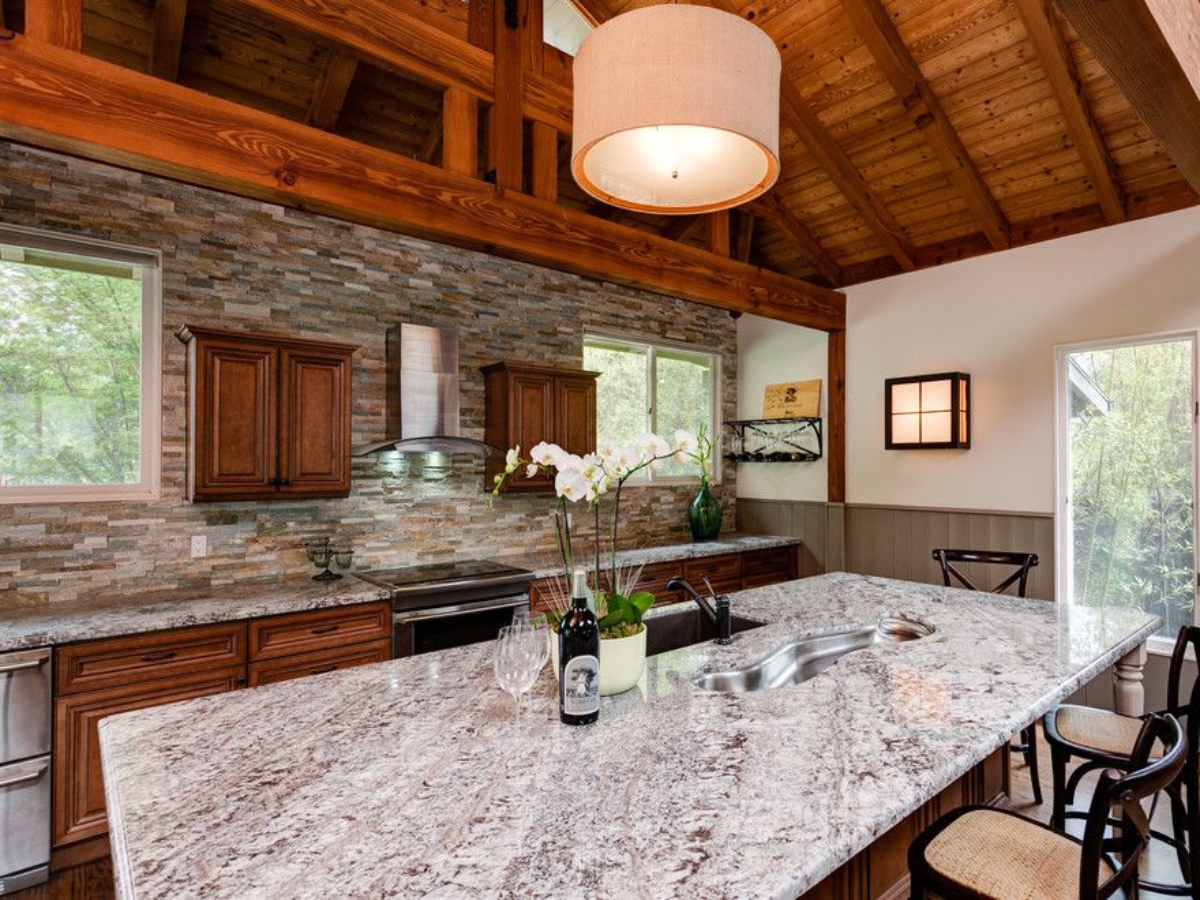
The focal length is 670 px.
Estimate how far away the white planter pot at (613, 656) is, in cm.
163.0
